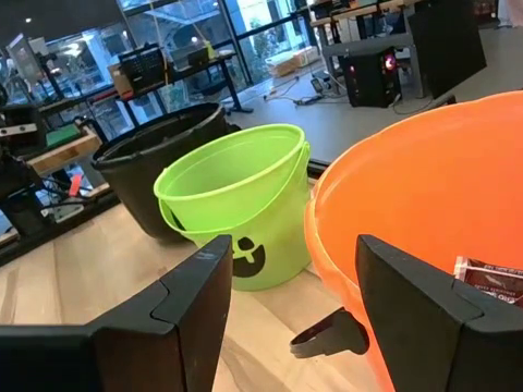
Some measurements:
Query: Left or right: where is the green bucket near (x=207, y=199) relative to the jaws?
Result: To line up with the green bucket near (x=207, y=199), the gripper must shift left.
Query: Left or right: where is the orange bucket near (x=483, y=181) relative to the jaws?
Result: To line up with the orange bucket near (x=483, y=181), the gripper must shift right.
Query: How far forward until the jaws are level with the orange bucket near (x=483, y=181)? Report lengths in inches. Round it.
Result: The approach depth from the fingertips to the orange bucket near (x=483, y=181) is about 5in.
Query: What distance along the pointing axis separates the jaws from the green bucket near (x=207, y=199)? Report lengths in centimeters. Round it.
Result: The green bucket near (x=207, y=199) lies ahead of the gripper tips, along the gripper axis, by 16cm.
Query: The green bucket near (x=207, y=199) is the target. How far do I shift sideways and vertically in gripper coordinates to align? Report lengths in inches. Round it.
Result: The sideways and vertical offset from the gripper's axis to the green bucket near (x=207, y=199) is 2in to the left and 2in down.
